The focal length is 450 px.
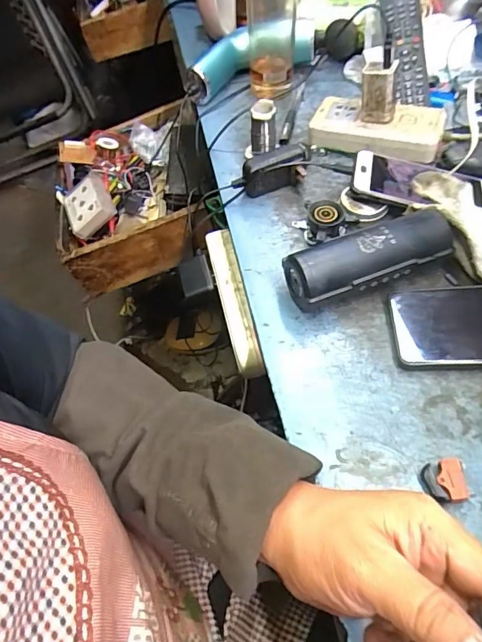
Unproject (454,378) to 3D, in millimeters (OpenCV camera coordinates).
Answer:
(177, 47, 376)

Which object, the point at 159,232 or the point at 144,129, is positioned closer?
the point at 159,232

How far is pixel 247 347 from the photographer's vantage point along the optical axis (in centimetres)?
44.2

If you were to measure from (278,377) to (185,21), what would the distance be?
2.361ft

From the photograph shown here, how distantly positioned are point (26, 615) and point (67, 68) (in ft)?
5.72

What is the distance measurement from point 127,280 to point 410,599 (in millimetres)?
598

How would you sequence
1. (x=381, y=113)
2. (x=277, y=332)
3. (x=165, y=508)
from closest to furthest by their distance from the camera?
(x=165, y=508), (x=277, y=332), (x=381, y=113)

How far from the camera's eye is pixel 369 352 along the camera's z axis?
0.39 metres

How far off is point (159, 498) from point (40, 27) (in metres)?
1.65

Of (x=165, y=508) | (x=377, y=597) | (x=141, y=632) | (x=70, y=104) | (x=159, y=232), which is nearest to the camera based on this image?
(x=377, y=597)

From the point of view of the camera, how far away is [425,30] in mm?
562

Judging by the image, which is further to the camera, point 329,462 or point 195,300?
point 195,300

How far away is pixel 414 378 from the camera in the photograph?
0.38 metres

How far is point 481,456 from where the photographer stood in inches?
13.43

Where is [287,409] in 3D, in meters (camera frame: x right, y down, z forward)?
(0.037, 0.071, 0.368)

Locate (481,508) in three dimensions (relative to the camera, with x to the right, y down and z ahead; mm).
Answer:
(168, 130, 321)

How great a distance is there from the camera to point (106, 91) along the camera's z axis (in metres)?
1.80

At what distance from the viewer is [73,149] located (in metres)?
0.82

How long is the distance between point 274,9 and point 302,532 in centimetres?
71.8

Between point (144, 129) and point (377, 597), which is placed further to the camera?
point (144, 129)

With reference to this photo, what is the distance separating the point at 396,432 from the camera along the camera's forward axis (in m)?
0.35

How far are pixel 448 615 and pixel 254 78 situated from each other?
626mm

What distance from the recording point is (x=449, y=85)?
1.847ft
